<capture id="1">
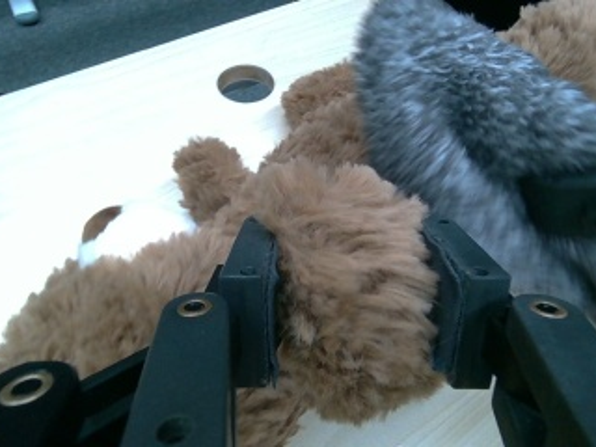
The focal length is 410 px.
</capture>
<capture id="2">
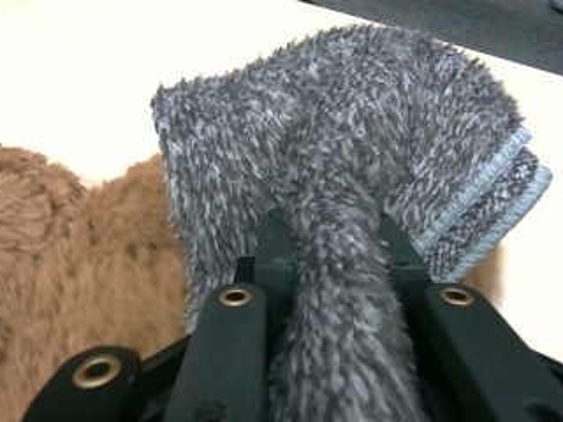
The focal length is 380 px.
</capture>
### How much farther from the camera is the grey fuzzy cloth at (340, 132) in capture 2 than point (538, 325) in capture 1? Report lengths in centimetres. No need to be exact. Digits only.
4

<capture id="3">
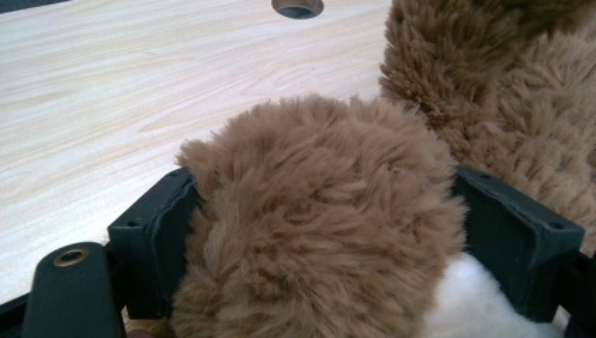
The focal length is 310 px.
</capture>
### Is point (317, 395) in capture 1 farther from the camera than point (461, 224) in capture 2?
No

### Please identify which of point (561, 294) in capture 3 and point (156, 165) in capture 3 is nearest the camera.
point (561, 294) in capture 3

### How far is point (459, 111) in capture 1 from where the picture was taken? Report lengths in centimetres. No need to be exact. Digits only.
12

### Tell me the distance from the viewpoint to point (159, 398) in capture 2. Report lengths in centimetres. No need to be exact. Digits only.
7

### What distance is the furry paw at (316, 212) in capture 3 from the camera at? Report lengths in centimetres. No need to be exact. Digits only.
8

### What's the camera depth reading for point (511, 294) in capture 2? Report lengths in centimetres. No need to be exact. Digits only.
25

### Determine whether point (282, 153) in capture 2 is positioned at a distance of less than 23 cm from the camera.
Yes

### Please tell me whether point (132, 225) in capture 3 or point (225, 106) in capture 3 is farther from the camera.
point (225, 106) in capture 3

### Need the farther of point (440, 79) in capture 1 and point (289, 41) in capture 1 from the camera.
point (289, 41) in capture 1

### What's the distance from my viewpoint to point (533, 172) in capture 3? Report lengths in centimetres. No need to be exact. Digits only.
10

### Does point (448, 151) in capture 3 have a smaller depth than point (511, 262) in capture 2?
Yes

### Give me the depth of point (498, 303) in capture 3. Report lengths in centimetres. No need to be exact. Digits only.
7

